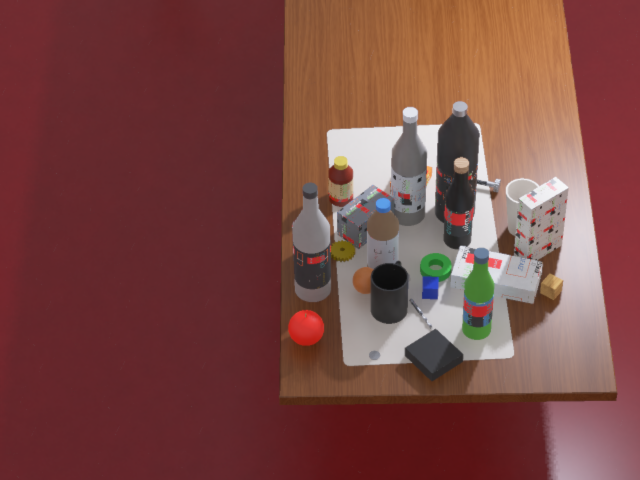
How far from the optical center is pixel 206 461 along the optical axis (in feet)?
14.675

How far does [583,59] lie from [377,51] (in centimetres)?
107.3

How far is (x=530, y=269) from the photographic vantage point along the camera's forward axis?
13.085ft

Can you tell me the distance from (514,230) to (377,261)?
1.047ft

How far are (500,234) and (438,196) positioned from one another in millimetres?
158

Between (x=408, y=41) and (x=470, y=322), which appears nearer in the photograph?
(x=470, y=322)

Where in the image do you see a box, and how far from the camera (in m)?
(541, 220), 3.971 m

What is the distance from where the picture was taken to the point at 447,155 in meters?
3.986

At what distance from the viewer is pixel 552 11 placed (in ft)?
15.121

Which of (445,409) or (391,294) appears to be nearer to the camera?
(391,294)

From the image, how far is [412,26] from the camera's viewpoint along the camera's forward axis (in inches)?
180.31

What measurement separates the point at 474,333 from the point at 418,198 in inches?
13.70

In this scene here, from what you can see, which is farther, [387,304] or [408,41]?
[408,41]

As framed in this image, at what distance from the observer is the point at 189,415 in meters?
4.566

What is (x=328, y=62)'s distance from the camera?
4.497m

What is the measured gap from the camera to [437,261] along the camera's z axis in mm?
4046

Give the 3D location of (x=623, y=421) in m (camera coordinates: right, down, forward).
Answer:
(0.718, 0.430, 4.533)

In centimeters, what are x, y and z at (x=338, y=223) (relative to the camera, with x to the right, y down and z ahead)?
(3.9, -3.5, 408.9)
